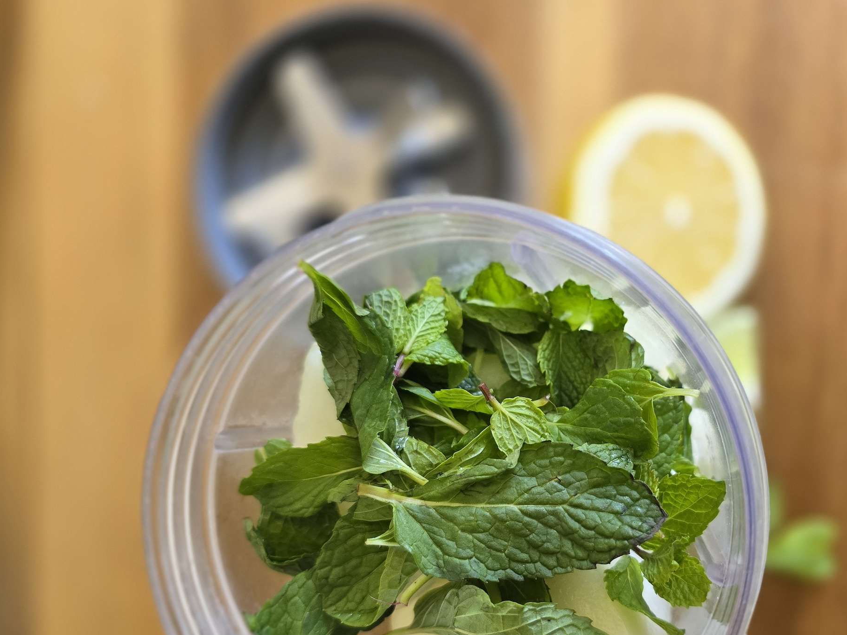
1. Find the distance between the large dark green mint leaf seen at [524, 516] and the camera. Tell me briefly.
8.0 in from the camera.
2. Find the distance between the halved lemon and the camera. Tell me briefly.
12.6 in from the camera.
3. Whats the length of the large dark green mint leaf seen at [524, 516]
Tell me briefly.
Estimated 1.9 in.
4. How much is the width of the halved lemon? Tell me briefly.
Maybe 2.4 in.
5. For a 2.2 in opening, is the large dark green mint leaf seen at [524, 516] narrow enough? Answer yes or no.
yes
